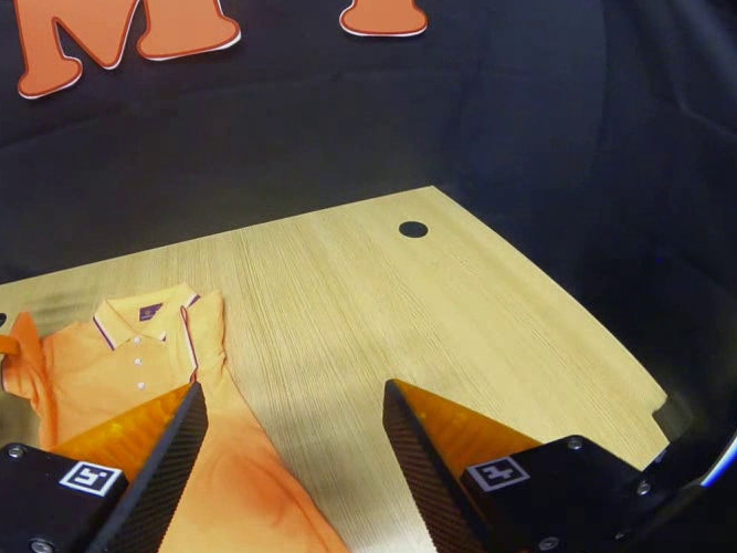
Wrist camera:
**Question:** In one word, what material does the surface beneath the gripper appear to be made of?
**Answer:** Wood

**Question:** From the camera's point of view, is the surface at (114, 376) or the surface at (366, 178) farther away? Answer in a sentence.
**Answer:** In this photo, of the surface at (366, 178) and the surface at (114, 376), the more distant one is the surface at (366, 178).

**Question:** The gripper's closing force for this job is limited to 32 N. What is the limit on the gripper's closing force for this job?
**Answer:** The closing force is limited to 32 N.

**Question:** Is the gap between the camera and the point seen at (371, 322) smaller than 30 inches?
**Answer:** Yes.

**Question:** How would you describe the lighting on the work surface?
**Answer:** Bright, with a yellowish cast

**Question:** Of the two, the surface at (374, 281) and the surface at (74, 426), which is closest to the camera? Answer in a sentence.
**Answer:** From the camera's viewpoint, the closer of the surface at (374, 281) and the surface at (74, 426) is the surface at (74, 426).

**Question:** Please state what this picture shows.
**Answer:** The picture shows an orange polo shirt laid out on a pale tabletop, with two gripper fingers in the foreground and a dark backdrop bearing large orange letters behind.

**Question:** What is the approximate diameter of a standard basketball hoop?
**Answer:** A standard basketball hoop is approximately 46 centimetres (18 inches) in diameter.

